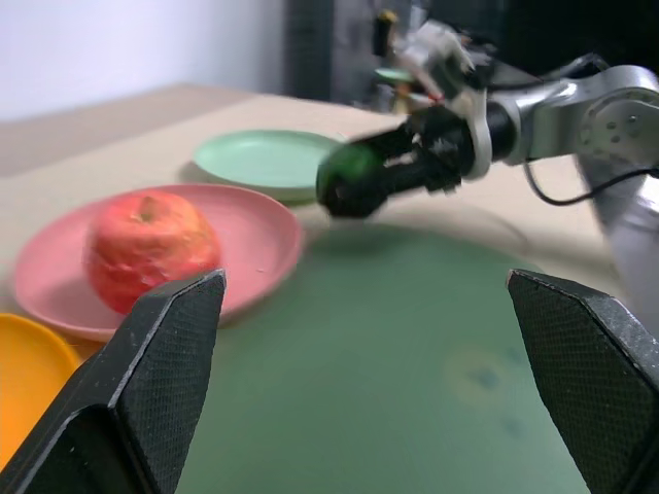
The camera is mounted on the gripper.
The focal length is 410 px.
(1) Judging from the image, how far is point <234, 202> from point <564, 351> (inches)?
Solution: 13.0 in
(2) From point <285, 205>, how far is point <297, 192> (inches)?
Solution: 0.7 in
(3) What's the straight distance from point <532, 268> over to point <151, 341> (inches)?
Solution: 12.6 in
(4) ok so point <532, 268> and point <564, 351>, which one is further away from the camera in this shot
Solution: Point <532, 268>
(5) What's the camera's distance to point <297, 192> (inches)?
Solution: 15.8 in
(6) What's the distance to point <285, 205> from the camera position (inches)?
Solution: 16.1 in
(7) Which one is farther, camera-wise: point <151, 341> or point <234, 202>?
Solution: Point <234, 202>
